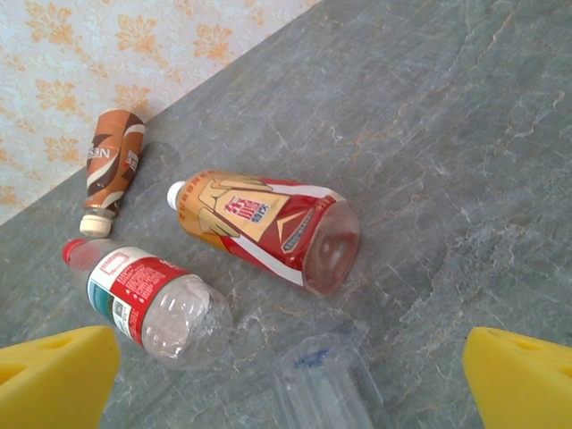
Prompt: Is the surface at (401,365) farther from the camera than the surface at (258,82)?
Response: no

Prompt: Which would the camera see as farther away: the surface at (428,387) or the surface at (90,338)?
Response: surface at (428,387)

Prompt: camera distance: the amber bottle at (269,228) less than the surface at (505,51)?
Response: yes

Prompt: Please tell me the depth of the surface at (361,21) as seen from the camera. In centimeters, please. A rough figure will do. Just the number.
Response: 40

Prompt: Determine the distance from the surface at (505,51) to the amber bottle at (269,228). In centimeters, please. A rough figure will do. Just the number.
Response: 25

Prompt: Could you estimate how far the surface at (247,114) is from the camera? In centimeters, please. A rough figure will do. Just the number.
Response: 41

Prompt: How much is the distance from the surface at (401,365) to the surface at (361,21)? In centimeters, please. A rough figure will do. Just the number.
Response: 37

